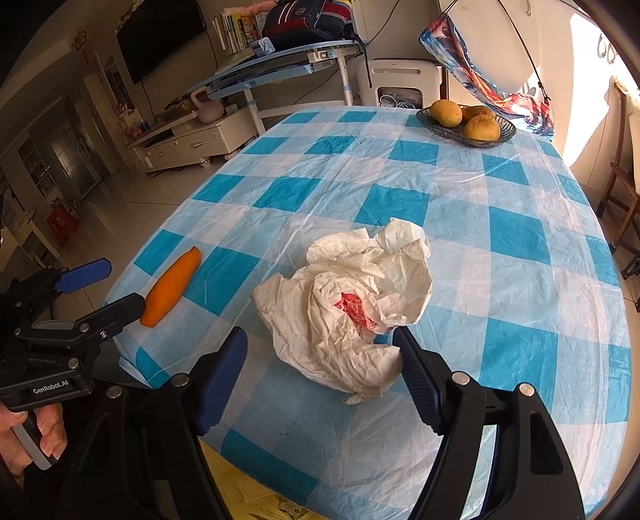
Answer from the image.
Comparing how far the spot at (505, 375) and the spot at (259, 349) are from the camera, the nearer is the spot at (505, 375).
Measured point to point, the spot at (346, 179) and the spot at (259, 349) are 18cm apart.
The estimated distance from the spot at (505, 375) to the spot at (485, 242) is 10cm.
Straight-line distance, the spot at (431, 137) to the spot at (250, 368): 32cm.
